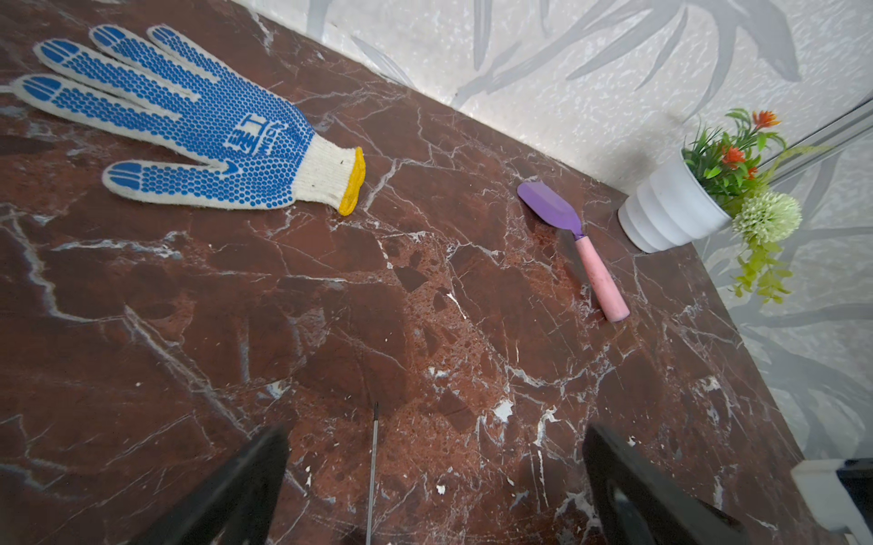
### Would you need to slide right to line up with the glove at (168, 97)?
no

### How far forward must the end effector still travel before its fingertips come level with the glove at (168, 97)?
around 20.4 cm

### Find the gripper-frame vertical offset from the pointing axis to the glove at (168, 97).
9.4 cm up

